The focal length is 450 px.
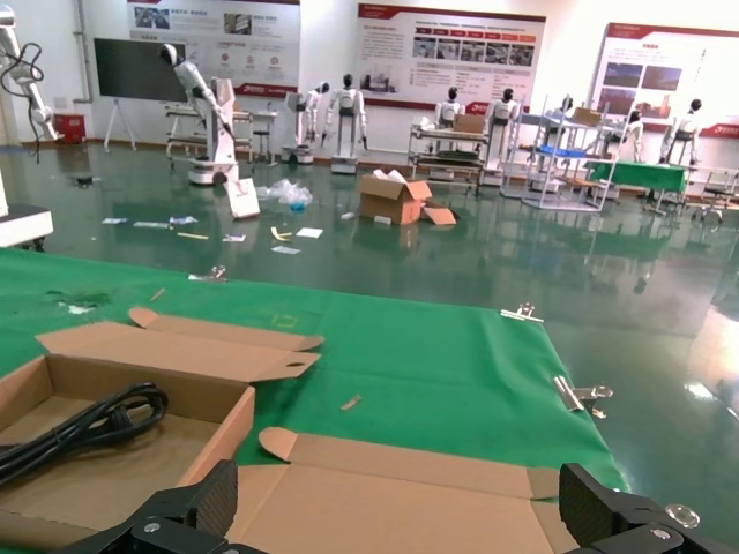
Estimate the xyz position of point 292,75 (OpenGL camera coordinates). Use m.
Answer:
(-1.183, 3.055, -6.724)

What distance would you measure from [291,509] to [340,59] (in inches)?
281.63

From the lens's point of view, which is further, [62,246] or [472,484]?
[62,246]

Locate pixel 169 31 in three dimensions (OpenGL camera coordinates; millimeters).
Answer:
(-3036, 3721, -6702)

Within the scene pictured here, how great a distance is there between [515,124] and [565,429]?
21.724ft

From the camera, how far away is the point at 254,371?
0.529 m

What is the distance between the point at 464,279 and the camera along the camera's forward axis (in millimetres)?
3303

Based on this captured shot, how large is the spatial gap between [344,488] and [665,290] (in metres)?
3.772

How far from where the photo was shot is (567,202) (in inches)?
236.99

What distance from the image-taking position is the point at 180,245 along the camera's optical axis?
11.452 ft

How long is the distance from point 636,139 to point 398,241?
165.34 inches

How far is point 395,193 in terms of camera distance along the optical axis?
14.076 feet

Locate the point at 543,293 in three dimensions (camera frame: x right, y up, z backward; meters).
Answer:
(1.198, -0.096, -3.160)

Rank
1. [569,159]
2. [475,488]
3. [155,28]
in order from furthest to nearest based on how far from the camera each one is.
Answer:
1. [155,28]
2. [569,159]
3. [475,488]

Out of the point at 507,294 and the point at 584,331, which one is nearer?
the point at 584,331

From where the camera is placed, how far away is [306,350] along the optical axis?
26.00 inches

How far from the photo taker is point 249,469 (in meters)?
0.431

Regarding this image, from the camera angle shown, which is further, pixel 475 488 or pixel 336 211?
pixel 336 211

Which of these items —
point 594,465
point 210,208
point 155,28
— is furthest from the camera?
point 155,28

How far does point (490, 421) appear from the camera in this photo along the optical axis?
53.6 cm

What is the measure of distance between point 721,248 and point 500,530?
18.168ft

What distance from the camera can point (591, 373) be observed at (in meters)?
2.246

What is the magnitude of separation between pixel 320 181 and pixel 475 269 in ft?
11.438
